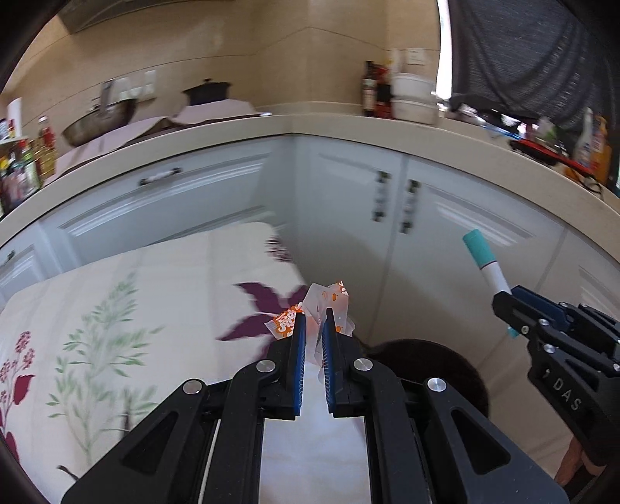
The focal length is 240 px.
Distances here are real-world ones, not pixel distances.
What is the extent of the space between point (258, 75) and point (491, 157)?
1086 millimetres

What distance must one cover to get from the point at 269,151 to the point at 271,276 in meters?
0.509

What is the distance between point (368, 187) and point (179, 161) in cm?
47.9

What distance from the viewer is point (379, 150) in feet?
1.507

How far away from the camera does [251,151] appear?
2.023 ft

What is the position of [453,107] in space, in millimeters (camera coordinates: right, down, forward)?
(509, -556, 618)

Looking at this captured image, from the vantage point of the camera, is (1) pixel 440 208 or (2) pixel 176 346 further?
(1) pixel 440 208

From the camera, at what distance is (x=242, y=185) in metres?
0.657

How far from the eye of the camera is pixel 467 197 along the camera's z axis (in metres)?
0.348

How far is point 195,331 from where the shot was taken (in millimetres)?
215

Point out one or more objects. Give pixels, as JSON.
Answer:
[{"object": "clear orange-printed wrapper", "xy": [326, 303]}]

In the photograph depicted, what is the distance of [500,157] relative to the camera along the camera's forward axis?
0.246m

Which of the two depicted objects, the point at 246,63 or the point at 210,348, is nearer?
the point at 210,348

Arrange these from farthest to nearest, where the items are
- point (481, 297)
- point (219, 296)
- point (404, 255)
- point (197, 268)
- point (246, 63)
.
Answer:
point (246, 63)
point (404, 255)
point (481, 297)
point (197, 268)
point (219, 296)

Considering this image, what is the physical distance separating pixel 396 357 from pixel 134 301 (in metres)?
0.440

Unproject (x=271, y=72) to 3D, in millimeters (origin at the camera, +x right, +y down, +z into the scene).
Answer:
(-182, -815, 781)

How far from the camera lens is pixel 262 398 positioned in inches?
2.55

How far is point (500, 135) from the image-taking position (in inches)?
21.66
